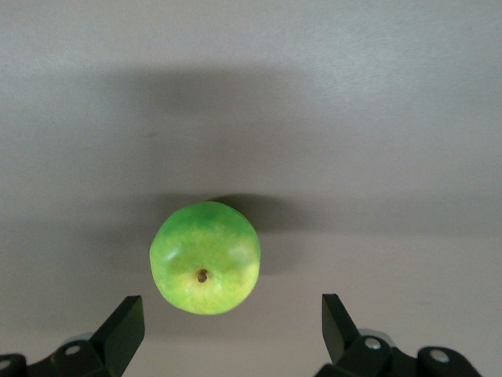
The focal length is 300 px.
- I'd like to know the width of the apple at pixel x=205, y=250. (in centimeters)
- 7.7 centimeters
